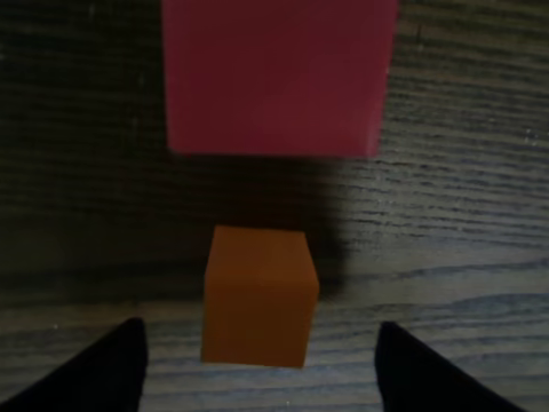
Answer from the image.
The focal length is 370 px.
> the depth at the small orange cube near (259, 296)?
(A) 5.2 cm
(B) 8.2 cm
B
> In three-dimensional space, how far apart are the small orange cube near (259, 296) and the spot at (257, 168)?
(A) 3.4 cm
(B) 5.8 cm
A
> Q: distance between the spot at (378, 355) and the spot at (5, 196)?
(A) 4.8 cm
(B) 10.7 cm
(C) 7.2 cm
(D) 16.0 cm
B
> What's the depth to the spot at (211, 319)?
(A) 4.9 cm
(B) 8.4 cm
B
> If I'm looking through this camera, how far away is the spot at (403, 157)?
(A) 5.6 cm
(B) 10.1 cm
B
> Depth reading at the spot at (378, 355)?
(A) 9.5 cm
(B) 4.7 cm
A
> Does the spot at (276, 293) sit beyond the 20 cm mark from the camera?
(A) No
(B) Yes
A
